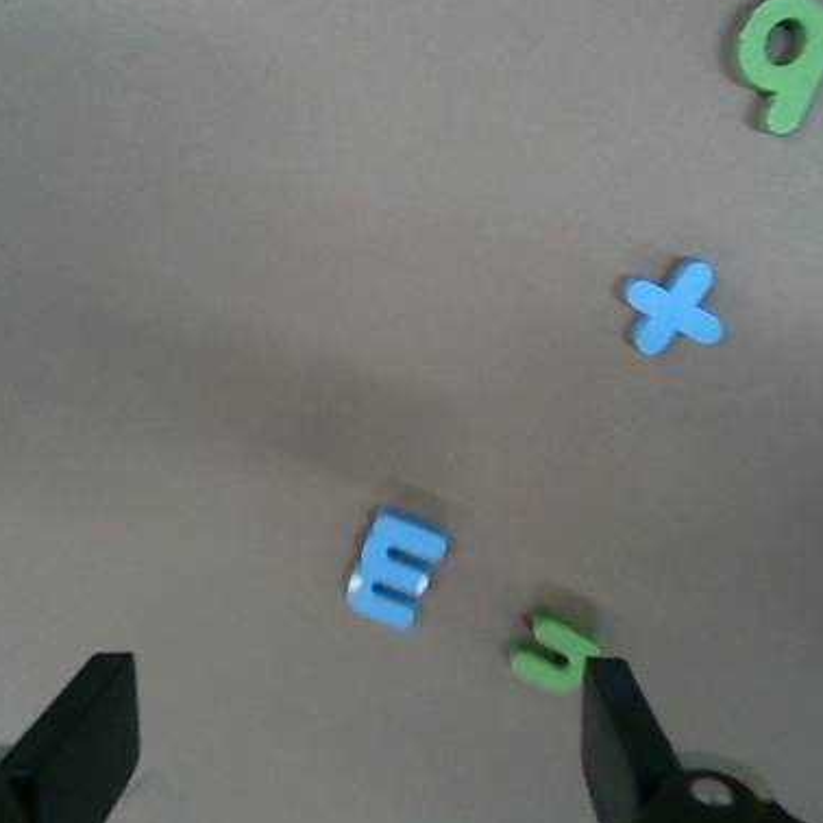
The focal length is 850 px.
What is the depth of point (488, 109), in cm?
23.5
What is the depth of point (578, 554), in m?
0.27
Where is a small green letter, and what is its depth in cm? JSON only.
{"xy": [813, 25], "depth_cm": 21.6}
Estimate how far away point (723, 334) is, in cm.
24.9
